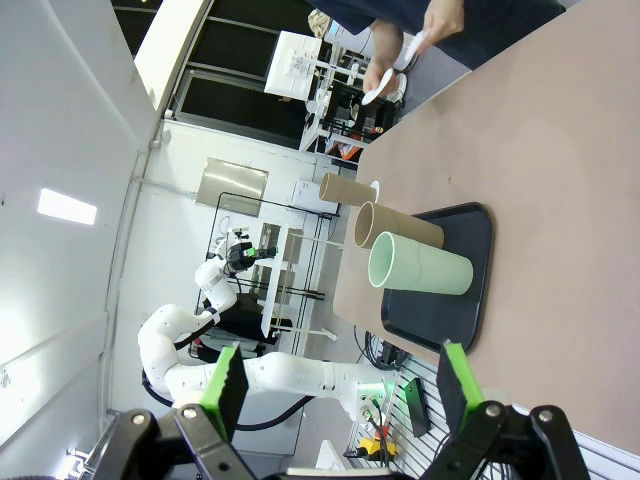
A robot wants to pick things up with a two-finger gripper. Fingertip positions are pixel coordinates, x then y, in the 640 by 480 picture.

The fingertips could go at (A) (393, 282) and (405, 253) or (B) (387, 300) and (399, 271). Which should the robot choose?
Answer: B

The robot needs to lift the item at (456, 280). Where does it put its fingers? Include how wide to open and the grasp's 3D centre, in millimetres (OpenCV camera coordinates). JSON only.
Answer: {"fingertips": [[402, 292], [409, 234]], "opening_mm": 89, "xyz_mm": [126, 22, 527]}

